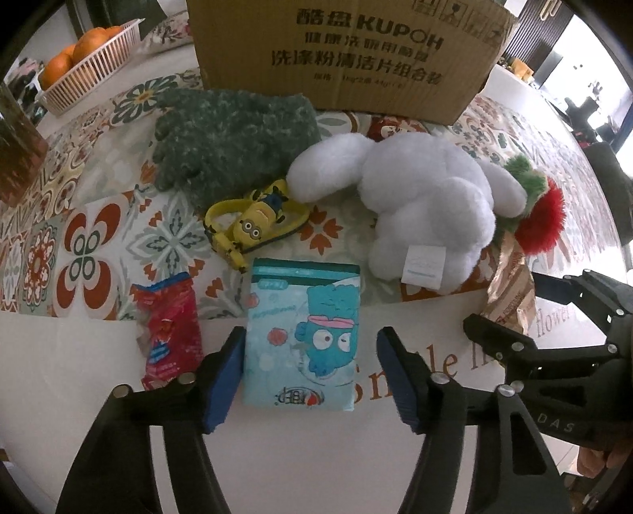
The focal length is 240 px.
- If the left half of the photo were blacked out, could you still see the white plush toy?
(1) yes
(2) no
- (1) yes
- Moving the tissue pouch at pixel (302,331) only sideways to close the gap with the white plush toy, does it go left or right?
(1) left
(2) right
- (2) right
- If you spun the picture half a turn, which of the white plush toy or the tissue pouch would sit higher in the frame?
(1) the white plush toy
(2) the tissue pouch
- (2) the tissue pouch
